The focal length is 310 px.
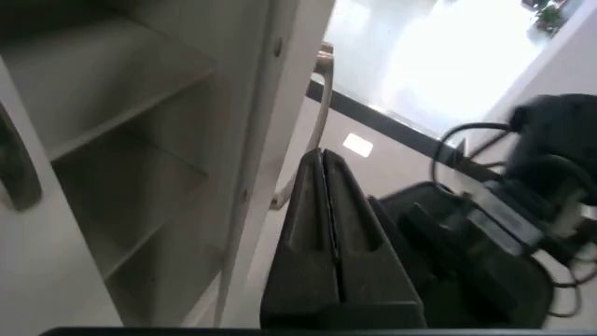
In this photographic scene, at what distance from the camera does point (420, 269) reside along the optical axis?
0.799ft

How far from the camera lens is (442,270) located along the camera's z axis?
0.809 feet
